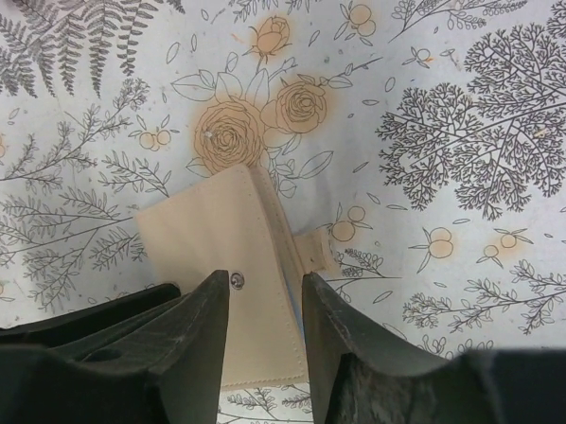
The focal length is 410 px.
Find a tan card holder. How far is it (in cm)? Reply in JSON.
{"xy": [214, 229], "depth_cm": 21.1}
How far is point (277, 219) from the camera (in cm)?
21.3
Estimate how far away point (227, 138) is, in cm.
21.9
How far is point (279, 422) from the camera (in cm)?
22.3
